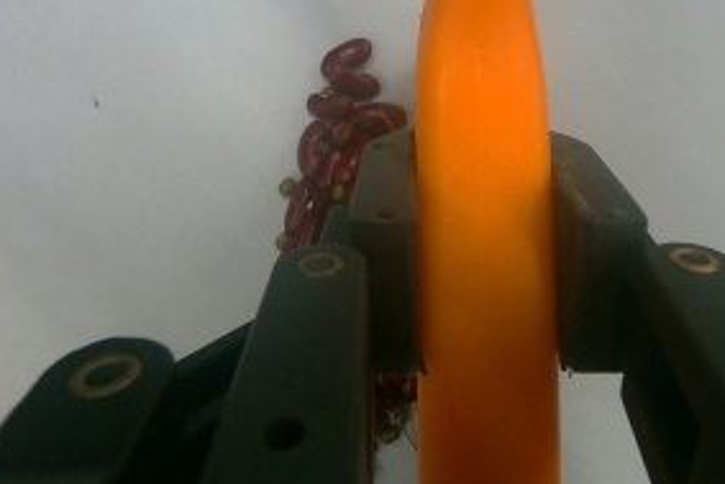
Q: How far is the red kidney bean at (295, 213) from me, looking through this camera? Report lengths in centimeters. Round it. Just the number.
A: 16
